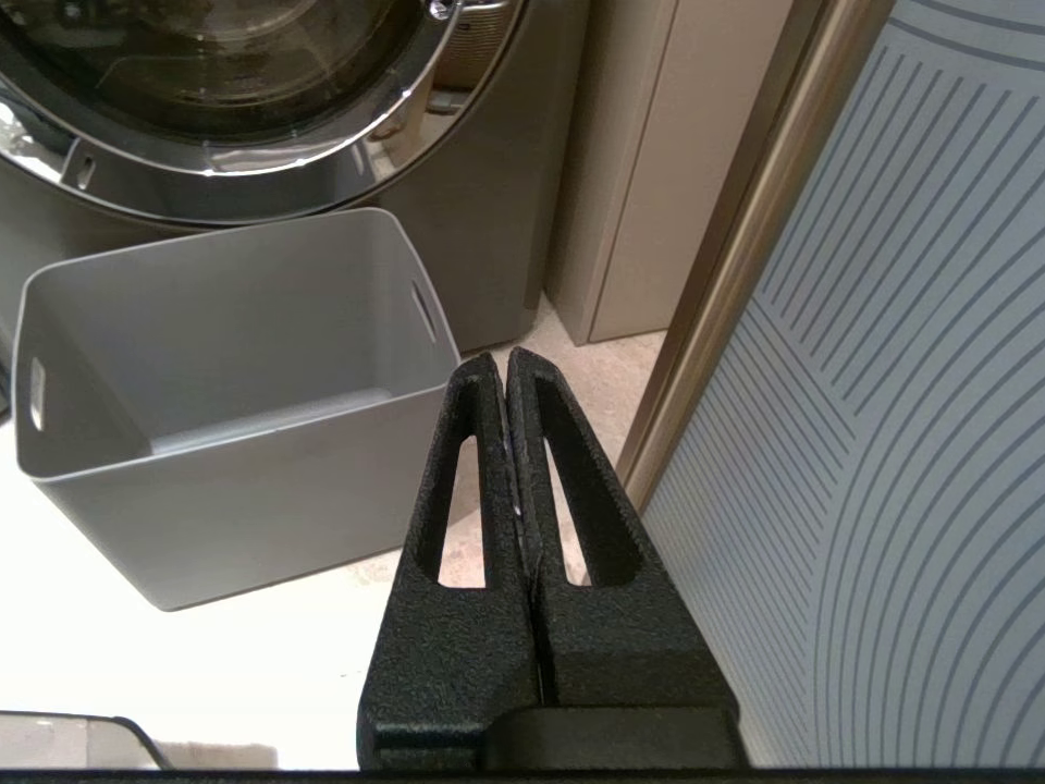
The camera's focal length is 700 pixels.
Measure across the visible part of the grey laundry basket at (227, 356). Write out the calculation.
True size ≈ 36.6 cm
Opposite edges: (203, 234), (273, 581)
Size in the image = √((273 - 203)² + (581 - 234)²) = 354 px
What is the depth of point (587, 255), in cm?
87.6
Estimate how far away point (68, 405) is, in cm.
66.3
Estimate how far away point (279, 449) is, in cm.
57.1
